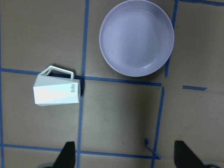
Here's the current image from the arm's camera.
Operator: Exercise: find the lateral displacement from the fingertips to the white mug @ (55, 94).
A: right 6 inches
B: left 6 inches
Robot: B
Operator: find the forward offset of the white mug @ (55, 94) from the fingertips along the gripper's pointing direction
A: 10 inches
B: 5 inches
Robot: A
